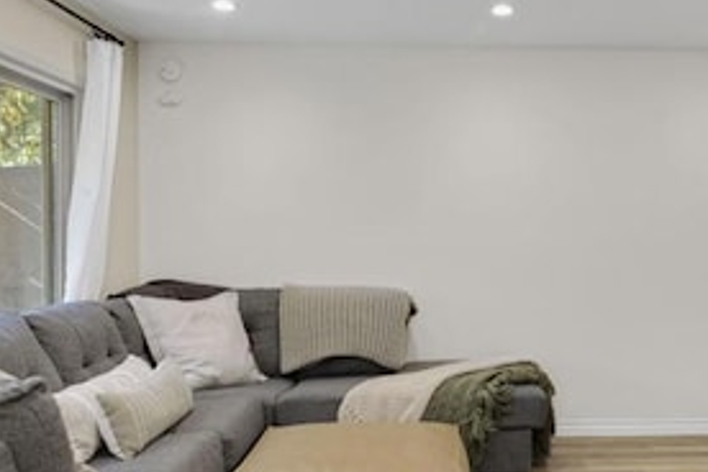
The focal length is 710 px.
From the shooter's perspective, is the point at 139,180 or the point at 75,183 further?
the point at 139,180

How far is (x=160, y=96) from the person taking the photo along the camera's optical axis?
174 inches

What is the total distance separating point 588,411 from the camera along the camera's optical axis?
4.05 m

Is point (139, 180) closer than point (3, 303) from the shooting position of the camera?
No

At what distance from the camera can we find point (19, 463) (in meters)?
1.55

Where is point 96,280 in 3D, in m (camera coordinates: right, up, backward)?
(-1.23, -0.22, -3.75)

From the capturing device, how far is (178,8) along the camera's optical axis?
378cm

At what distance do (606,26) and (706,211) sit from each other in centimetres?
129

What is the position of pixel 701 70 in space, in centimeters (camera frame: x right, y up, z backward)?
(211, 100, -401)

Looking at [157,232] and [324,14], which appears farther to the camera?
[157,232]

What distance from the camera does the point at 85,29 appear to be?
13.0ft

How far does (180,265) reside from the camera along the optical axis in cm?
441

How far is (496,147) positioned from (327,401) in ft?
5.92

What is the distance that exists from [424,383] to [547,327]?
1.11m

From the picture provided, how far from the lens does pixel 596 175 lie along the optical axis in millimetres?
4084

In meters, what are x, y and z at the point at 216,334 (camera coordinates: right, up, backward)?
(-0.66, -0.50, -3.72)

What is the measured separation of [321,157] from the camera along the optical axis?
14.1 ft

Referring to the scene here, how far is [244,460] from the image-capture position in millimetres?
2793

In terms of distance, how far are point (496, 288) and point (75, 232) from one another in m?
2.25

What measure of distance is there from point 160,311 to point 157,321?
0.06m

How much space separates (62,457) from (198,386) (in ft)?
6.46
